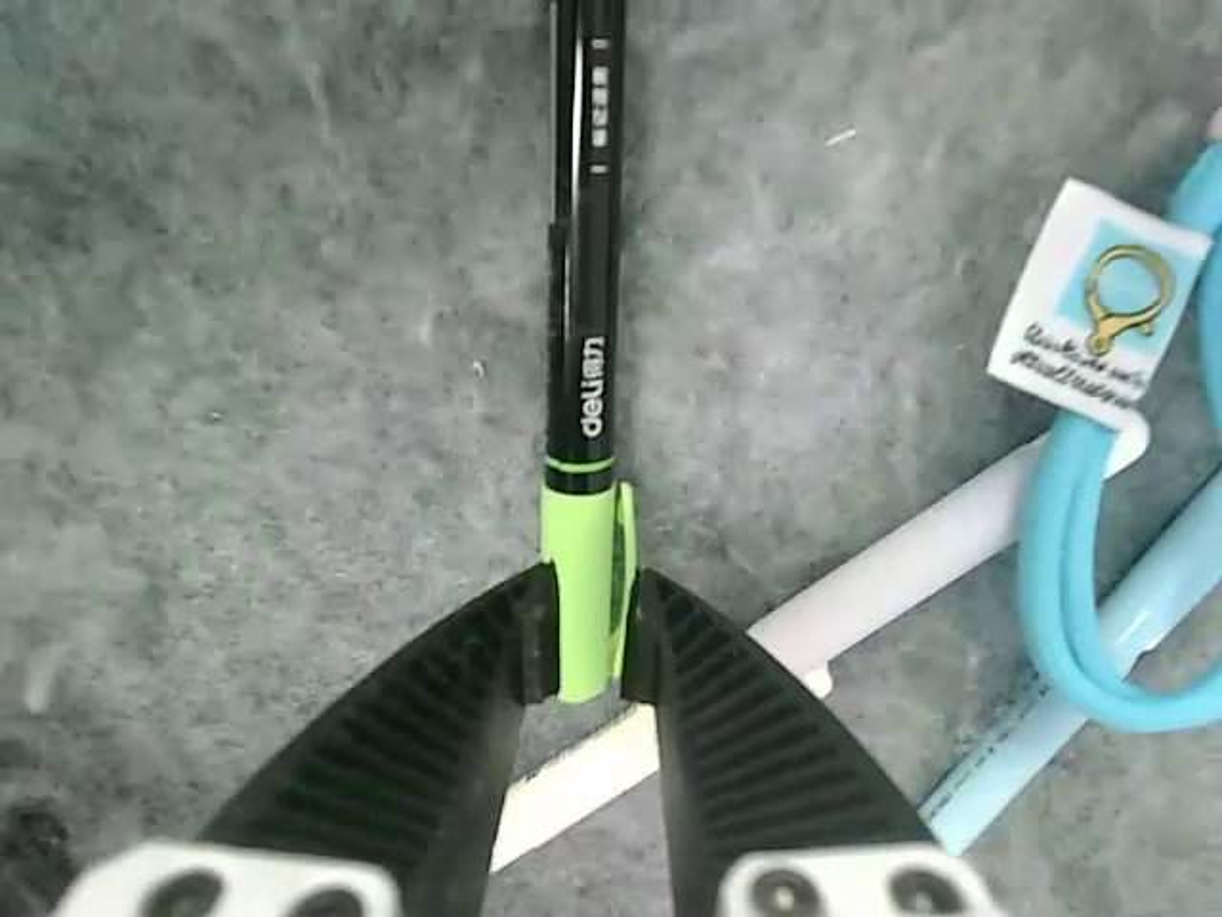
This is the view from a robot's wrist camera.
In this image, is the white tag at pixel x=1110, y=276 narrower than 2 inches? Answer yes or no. yes
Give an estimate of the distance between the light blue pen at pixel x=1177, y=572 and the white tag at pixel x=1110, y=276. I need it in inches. 2.3 inches
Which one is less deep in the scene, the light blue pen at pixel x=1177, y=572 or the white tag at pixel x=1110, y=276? the white tag
